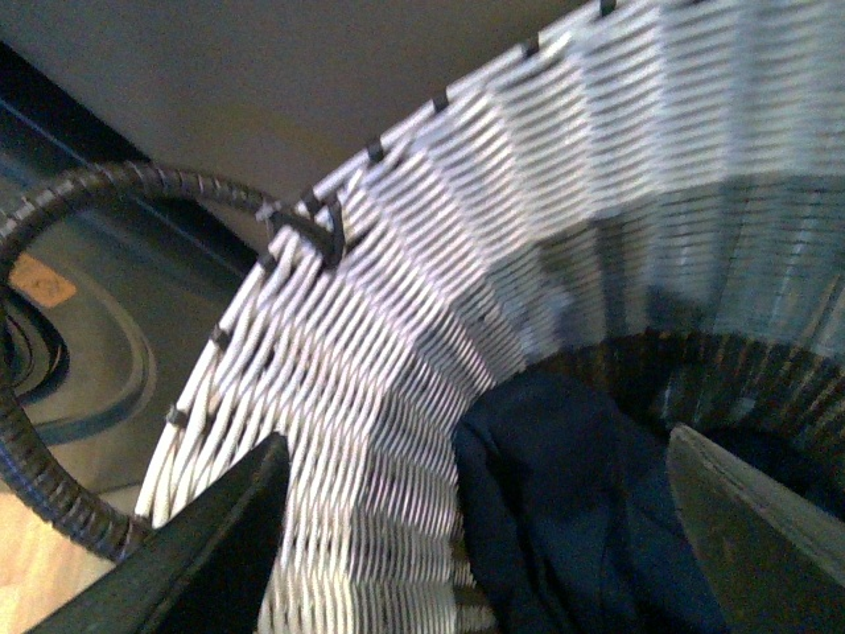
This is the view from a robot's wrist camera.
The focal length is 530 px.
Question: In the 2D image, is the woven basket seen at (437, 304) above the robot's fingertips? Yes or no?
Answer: yes

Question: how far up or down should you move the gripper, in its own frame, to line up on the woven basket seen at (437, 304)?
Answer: down: 7.4 centimeters

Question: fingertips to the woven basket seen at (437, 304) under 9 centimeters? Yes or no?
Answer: no

